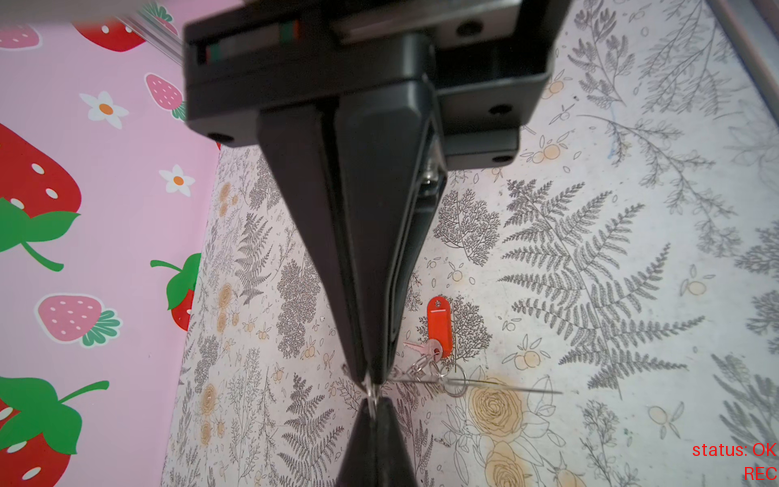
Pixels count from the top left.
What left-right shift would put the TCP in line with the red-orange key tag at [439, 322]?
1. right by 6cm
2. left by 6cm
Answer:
1
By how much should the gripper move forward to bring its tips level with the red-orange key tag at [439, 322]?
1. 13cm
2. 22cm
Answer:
1
